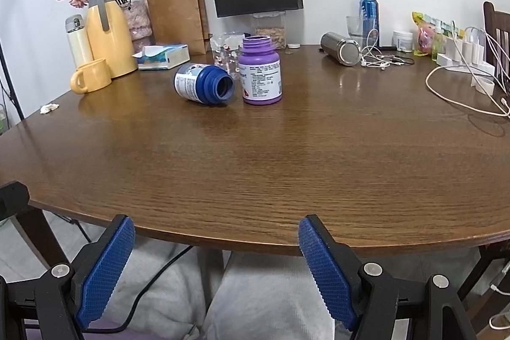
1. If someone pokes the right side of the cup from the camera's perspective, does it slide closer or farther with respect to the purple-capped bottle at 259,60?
Farther
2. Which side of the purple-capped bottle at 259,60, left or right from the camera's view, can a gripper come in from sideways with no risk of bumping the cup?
Right
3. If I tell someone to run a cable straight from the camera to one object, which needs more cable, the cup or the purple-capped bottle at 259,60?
The cup
